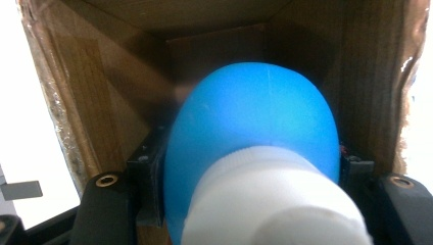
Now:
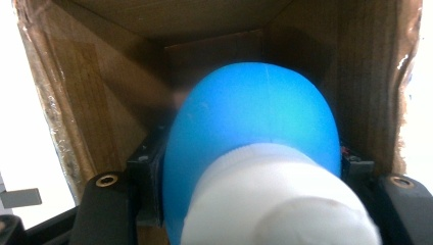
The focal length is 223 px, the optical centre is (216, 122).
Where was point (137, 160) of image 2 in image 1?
on the gripper
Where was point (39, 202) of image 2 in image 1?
[40, 194]
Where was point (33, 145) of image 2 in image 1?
[33, 137]
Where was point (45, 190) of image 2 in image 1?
[46, 182]
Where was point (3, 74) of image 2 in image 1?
[1, 64]
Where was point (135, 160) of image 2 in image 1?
on the gripper
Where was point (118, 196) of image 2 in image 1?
on the gripper
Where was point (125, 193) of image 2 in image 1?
on the gripper
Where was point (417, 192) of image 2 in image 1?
on the gripper
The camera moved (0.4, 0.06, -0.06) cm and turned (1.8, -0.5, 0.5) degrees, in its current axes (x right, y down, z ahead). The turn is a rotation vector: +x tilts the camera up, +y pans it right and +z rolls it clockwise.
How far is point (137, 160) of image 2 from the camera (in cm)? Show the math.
Match in image 1: it moves with the camera, so can't triangulate
Depth ~ 7.5 cm
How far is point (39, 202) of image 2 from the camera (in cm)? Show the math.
Match in image 1: (40, 194)
Lens distortion: small
Without the rotation = (40, 194) rotated by (-1.8, 0.5, -0.5) degrees = (42, 203)
Disparity in x = 42 - 39 = 3 px, too small to triangulate
Depth ~ 26.3 cm
